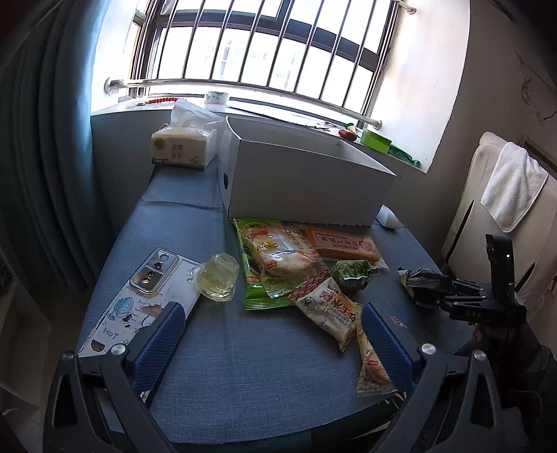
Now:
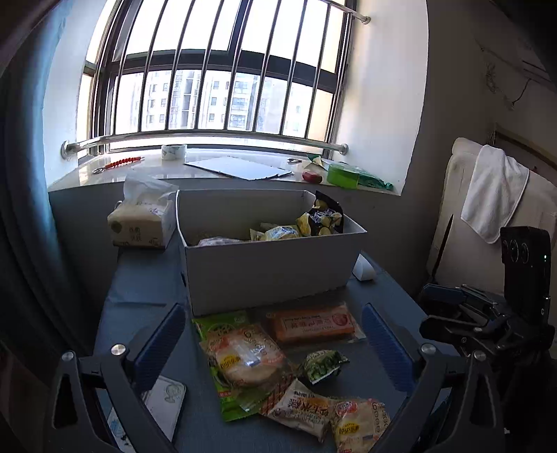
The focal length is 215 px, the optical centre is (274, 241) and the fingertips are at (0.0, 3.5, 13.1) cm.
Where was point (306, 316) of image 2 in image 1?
[335, 235]
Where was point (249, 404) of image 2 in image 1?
[278, 290]
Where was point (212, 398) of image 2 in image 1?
[238, 282]
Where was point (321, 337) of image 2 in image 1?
[348, 255]
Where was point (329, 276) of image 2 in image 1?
[357, 211]
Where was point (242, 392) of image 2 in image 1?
[272, 279]
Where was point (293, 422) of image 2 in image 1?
[320, 316]
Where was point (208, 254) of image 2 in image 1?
[259, 149]
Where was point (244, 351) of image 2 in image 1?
[280, 241]
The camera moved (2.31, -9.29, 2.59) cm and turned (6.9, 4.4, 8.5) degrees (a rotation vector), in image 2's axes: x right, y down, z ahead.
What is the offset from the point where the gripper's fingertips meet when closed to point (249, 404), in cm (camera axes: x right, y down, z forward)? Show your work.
In image 1: (278, 290)
Lens distortion: too large to triangulate
Depth ≈ 17.4 cm
Right of the camera ≈ -2.6 cm
Down from the camera ≈ 16.8 cm
Offset = (right, down, depth) - fingertips = (-2.6, 16.8, 17.4) - (0.0, 3.5, 13.1) = (-2.6, 13.3, 4.3) cm
Between the fingers? no
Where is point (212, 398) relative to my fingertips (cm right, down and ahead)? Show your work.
In image 1: (238, 282)
Lens distortion: too large to triangulate
Depth ≈ 18.3 cm
Right of the camera ≈ -6.8 cm
Down from the camera ≈ 17.4 cm
Offset = (right, down, depth) - fingertips = (-6.8, 17.4, 18.3) - (0.0, 3.5, 13.1) = (-6.8, 13.9, 5.2) cm
Between the fingers? no
